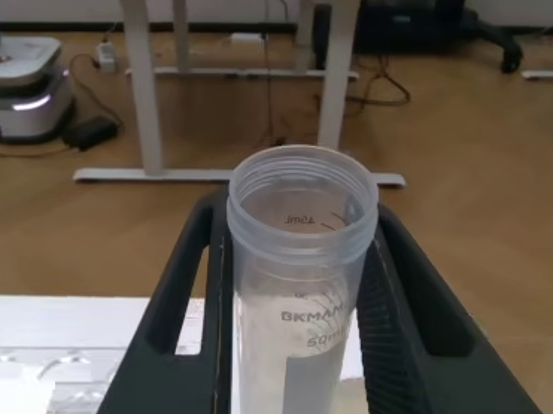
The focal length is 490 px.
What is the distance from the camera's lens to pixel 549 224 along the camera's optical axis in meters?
1.64

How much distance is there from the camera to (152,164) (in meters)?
1.68

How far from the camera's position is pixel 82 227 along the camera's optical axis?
151.7 cm

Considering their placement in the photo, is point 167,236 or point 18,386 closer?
point 18,386

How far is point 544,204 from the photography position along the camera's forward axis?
1.73m

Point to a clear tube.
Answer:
[300, 316]

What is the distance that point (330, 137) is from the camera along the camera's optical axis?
1628 mm

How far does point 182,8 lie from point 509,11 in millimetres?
2057

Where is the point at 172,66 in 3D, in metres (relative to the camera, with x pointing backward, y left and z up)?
(-2.582, 0.556, 0.745)

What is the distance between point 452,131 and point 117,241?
145.7 centimetres

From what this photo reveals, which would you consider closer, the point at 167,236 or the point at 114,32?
the point at 167,236

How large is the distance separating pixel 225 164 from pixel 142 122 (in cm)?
37.8

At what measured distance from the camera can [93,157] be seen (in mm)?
1846

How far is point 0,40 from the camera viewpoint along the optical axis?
1983mm

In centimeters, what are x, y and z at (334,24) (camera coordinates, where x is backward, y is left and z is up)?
(-142.1, -16.5, 52.1)

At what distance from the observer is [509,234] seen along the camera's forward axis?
1591 mm

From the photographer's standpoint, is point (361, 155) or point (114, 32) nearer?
point (361, 155)

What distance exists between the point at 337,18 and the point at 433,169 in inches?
29.24
